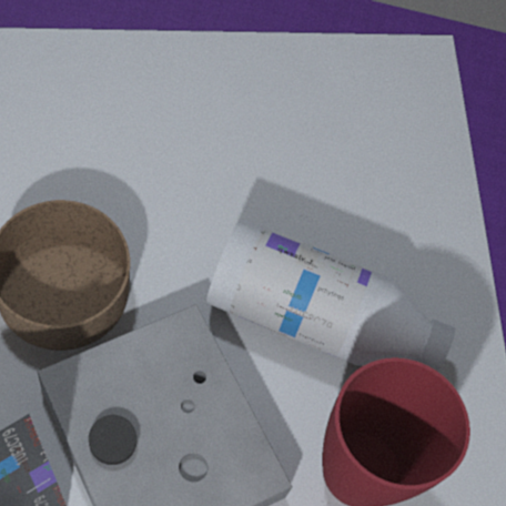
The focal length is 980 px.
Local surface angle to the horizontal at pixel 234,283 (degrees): 47
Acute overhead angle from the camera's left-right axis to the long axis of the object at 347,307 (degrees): 21
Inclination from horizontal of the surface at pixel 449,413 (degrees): 87
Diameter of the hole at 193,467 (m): 0.016
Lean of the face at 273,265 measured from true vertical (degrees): 81
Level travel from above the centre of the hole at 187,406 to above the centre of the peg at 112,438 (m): 0.047
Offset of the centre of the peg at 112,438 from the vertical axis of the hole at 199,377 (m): 0.062
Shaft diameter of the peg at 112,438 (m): 0.027
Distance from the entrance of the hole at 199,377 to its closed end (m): 0.016
